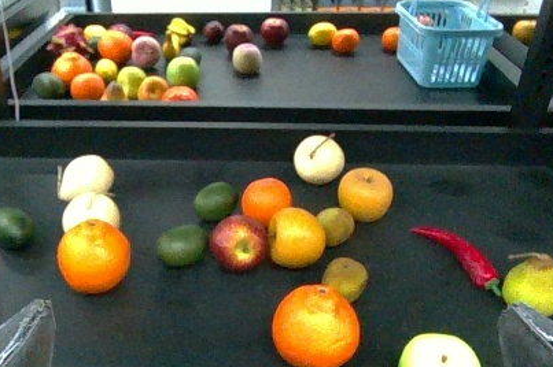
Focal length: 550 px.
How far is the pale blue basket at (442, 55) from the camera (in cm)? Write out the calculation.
Physical span ~ 24.2 cm
Opposite edges: (401, 31), (501, 31)
Apparent span = 501 - 401 = 100 px
Depth = focal length * physical span / apparent span = 550 * 24.2 / 100 = 133.1 cm
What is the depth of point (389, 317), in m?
0.682
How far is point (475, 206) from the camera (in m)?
0.888
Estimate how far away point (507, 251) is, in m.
0.791
